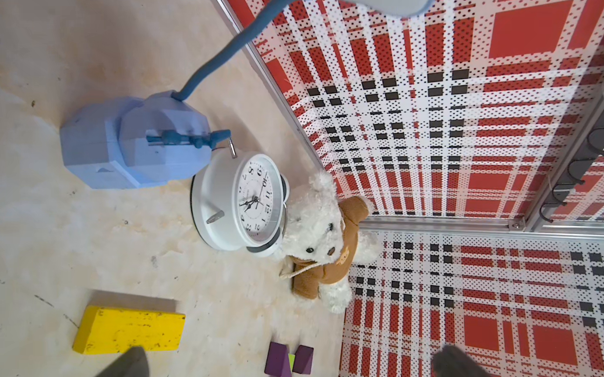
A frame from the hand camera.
How far from the camera would you say the spot at (x=102, y=27) is? [m]
0.224 m
More than 0.6 m between the camera and the spot at (x=139, y=219)? Yes or no?
no
How far into the scene is the spot at (x=333, y=364), counting from the camera? [m]
0.720 m
Tell me how far into the scene the spot at (x=205, y=333) sits, measured from the camera. [m]
0.321 m
quick check: the spot at (x=595, y=155) or the spot at (x=199, y=373) closer to cam?
the spot at (x=199, y=373)
Need depth of the spot at (x=348, y=242) from the camera. [m]
0.523 m
